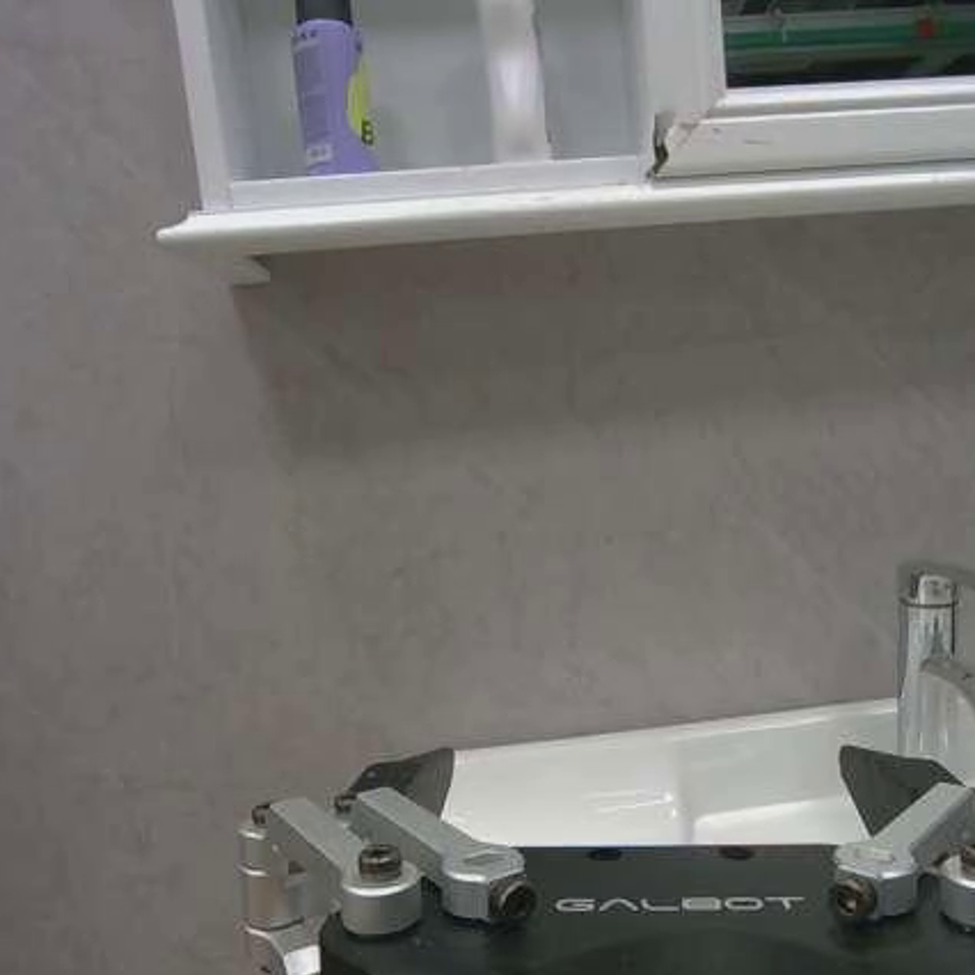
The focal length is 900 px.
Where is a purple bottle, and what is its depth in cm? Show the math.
Pixel: (337, 127)
Edges: (298, 90), (364, 82)
Apparent size = √((364 − 298)² + (90 − 82)²) = 66 px
Real size ≈ 4.0 cm
Distance = focal length × real size / apparent size = 900 × 4.0 / 66 = 54.5 cm
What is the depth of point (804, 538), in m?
0.704
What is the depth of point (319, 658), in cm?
68.1
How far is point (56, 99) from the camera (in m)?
0.612
